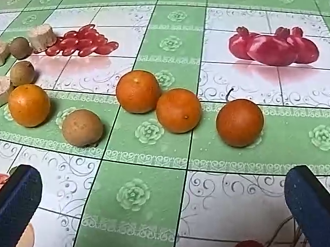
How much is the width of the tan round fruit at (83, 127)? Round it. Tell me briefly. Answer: 0.03 metres, roughly.
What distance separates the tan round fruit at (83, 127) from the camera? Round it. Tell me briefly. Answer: Approximately 0.19 metres.
